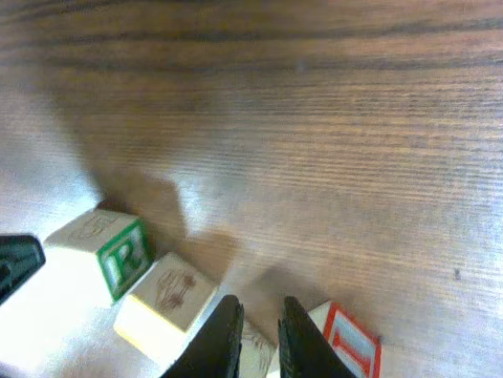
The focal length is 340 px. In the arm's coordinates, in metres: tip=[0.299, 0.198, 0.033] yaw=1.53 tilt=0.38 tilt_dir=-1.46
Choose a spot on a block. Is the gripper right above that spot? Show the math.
Block: pixel (163, 303)
Spot straight below the gripper: (300, 229)
Gap right in the picture ≈ -0.052 m
Gap up in the picture ≈ -0.038 m
Picture right, in the arm's axes = (cos(yaw), sin(yaw)) = (cos(1.53), sin(1.53)) = (0.041, 0.999)
Picture up, in the arm's axes = (-sin(yaw), cos(yaw)) = (-0.999, 0.041)
Move = gap right × picture right + gap up × picture up = -0.052 × (0.041, 0.999) + (-0.038) × (-0.999, 0.041) = (0.036, -0.054) m
New position = tip + move = (0.299, 0.198) + (0.036, -0.054) = (0.335, 0.144) m
Distance to move = √(0.036² + (-0.054)²) = 0.065 m
Lined up (within 0.02 m)? 0.065 ≥ 0.02, so no
